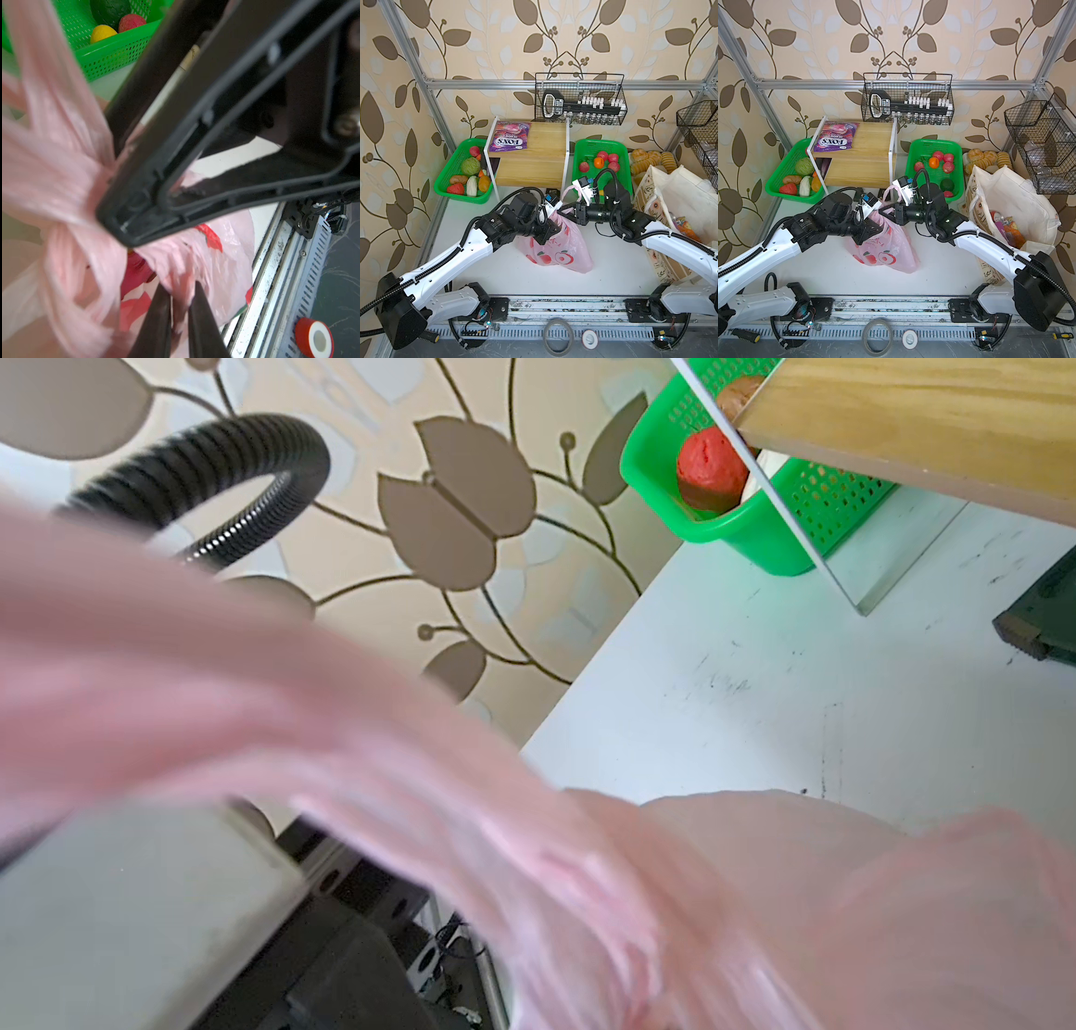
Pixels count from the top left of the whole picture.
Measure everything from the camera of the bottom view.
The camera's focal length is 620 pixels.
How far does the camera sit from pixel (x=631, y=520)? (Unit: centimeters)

69.1cm

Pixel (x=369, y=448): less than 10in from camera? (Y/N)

N

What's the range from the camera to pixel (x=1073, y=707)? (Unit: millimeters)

283mm

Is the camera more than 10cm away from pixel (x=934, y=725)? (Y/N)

Y

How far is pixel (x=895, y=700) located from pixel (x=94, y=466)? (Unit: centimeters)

62.6cm

